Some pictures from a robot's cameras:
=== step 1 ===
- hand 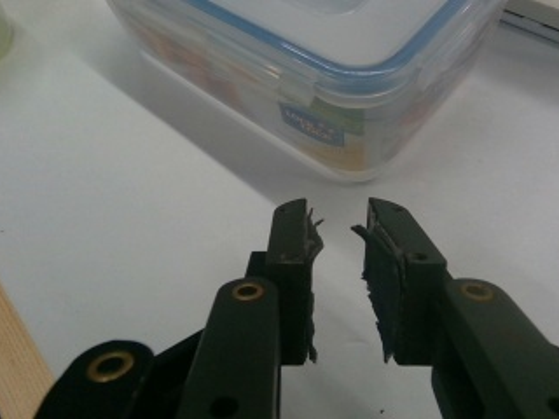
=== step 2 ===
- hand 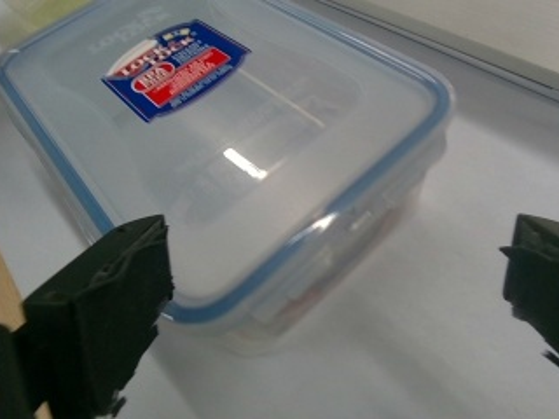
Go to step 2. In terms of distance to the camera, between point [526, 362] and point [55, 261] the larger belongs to point [55, 261].
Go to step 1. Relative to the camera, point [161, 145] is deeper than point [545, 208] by 52 millimeters.
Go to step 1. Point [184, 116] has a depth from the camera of 207 millimeters.
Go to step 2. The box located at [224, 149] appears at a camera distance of 132 millimeters.
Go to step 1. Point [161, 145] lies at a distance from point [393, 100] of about 127 millimeters.
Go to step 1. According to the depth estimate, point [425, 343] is 74 millimeters from the camera.
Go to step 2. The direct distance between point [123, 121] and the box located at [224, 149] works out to 45 millimeters.
